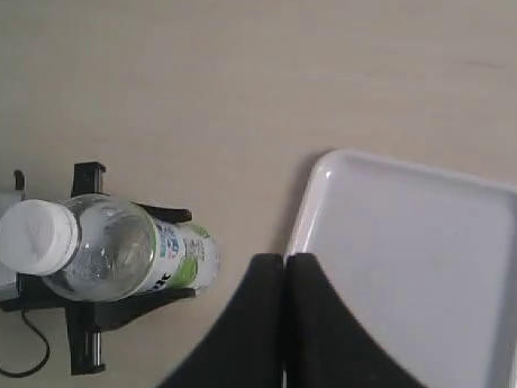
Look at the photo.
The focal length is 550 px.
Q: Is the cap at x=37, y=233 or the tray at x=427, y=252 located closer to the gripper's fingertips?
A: cap
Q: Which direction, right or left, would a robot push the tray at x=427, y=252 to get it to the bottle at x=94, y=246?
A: left
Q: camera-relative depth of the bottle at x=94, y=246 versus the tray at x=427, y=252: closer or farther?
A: closer
